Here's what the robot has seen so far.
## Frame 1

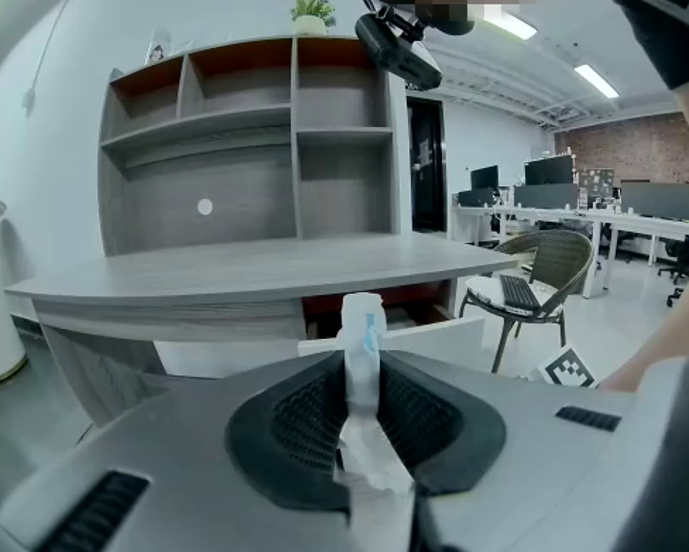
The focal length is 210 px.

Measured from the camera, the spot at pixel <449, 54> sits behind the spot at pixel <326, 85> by 47.0 inches.
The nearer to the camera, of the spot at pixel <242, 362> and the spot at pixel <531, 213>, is the spot at pixel <242, 362>.
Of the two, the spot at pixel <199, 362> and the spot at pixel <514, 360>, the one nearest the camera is the spot at pixel <199, 362>.
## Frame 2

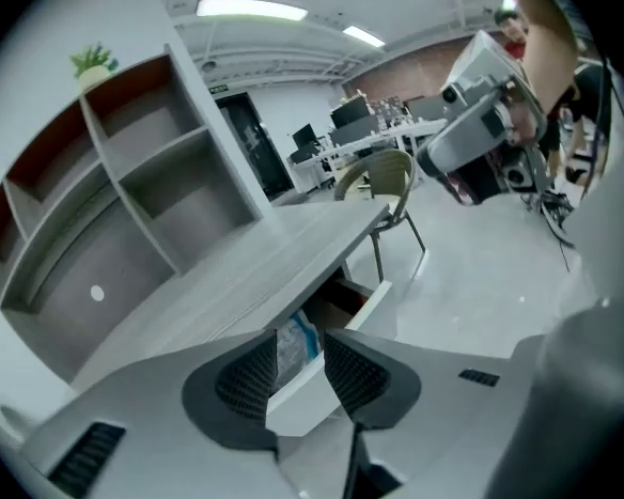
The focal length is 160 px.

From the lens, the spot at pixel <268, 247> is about 9.6 inches away.
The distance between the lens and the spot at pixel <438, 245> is 43.9 inches.
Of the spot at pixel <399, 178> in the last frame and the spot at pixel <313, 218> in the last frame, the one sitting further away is the spot at pixel <399, 178> in the last frame.
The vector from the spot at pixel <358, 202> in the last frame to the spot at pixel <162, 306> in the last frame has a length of 16.4 inches.
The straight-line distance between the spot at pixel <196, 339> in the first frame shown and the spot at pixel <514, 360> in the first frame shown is 58.2 inches.
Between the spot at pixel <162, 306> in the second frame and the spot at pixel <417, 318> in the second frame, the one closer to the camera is the spot at pixel <162, 306> in the second frame.
